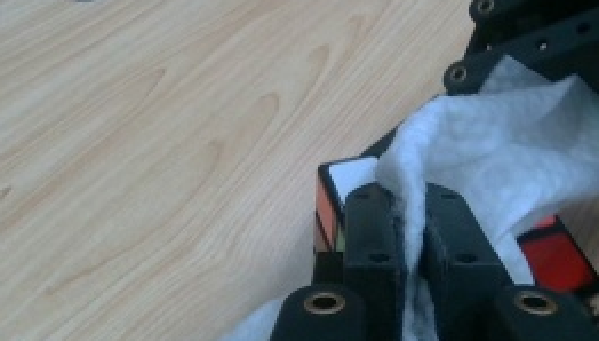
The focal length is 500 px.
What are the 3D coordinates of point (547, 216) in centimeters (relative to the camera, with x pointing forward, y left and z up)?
(10.3, -5.4, -1.0)

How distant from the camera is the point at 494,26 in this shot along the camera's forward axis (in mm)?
141

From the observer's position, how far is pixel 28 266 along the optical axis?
21.1cm

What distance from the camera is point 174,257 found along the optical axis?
20.9cm

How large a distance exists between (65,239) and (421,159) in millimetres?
174

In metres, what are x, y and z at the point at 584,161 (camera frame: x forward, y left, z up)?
(0.108, -0.066, 0.002)

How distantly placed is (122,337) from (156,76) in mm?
148

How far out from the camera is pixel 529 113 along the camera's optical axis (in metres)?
0.112

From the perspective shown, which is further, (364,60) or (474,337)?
(364,60)

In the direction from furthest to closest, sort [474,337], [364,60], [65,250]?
1. [364,60]
2. [65,250]
3. [474,337]

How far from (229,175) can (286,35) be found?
0.108 metres

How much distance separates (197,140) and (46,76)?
10.1cm

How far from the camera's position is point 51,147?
25.4 cm

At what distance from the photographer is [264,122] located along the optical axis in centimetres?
25.6

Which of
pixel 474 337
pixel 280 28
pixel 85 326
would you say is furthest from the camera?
pixel 280 28

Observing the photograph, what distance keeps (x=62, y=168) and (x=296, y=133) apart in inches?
4.32

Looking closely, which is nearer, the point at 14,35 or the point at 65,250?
the point at 65,250

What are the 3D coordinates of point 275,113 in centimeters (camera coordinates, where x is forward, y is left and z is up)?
(26.0, 1.1, 2.9)

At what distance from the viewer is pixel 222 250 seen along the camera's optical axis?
0.210 metres

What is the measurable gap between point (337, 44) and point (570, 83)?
18.9 centimetres

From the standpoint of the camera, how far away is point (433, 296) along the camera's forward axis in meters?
0.081

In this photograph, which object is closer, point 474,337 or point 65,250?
point 474,337

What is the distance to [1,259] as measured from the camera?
214 millimetres
